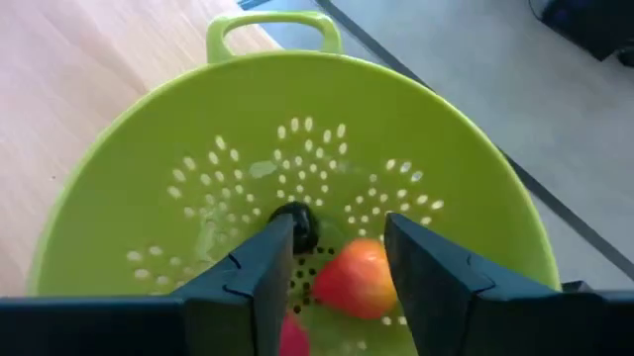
Prompt: Is the gripper situated to the left of the lime-green colander?
Response: No.

Prompt: Is the Euclidean distance from the gripper fingertips to the orange-red fruit at column 358, row 279 greater than 8.5cm?
Response: No.

Prompt: Does 12cm of forward motion overshoot the lime-green colander, in terms of where the gripper's fingertips end up?
Response: Yes.

Prompt: To place the lime-green colander at the orange-red fruit at column 358, row 279, would a person move it down or up in the picture?
Response: down

